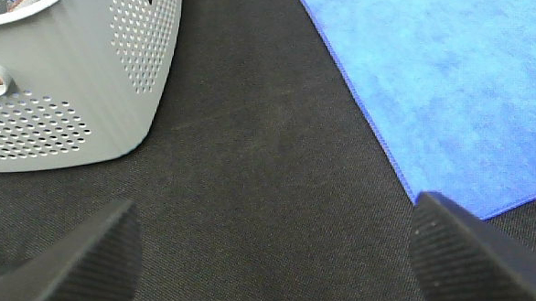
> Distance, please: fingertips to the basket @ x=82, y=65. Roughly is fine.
approx 11 in
